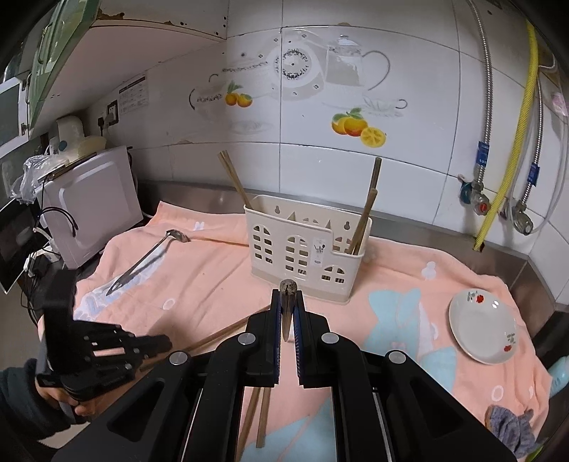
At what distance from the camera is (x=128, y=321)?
0.967ft

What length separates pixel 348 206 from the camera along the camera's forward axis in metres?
0.415

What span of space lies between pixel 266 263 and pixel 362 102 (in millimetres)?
331

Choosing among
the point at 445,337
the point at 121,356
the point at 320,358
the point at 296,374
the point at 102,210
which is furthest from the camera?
the point at 102,210

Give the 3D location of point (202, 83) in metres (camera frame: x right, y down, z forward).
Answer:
(-0.182, -0.354, 0.370)

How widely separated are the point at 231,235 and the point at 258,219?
0.164 meters

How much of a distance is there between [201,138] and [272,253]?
0.330 meters

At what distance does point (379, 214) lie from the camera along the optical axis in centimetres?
39.2

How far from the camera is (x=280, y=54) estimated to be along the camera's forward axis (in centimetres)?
29.5

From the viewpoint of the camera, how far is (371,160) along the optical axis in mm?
355

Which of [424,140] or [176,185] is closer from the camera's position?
[424,140]

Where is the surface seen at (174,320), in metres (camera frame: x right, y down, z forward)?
(-0.181, 0.131, 0.313)

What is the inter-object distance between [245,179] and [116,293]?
38.1 cm

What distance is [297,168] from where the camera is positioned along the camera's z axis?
417 millimetres

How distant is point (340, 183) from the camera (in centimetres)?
40.1

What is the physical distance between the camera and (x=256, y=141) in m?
0.414

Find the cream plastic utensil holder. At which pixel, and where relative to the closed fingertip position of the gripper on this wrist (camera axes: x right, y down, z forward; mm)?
(302, 245), offset (26, -31, 190)

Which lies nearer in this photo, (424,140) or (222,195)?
(424,140)
